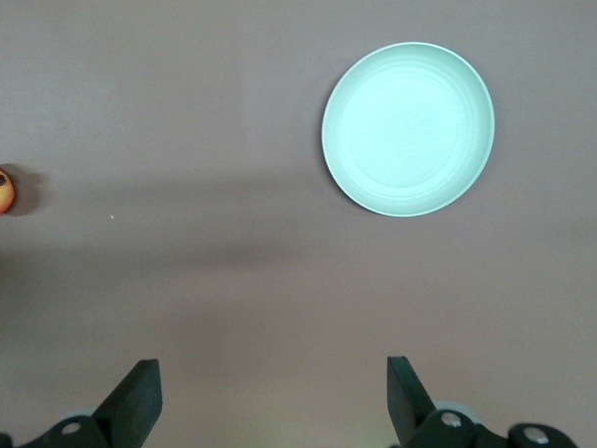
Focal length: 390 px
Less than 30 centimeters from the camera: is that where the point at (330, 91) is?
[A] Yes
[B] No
[B] No
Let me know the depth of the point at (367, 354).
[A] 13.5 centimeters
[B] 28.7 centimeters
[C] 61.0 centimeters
[C] 61.0 centimeters
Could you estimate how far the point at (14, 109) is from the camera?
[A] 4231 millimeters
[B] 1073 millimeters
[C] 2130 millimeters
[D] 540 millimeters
[D] 540 millimeters
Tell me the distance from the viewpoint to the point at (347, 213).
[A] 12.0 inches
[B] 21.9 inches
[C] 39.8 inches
[B] 21.9 inches
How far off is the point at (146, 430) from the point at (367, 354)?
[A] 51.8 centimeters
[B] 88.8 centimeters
[A] 51.8 centimeters
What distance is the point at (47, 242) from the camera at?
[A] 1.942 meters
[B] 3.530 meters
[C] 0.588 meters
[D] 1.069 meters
[C] 0.588 meters
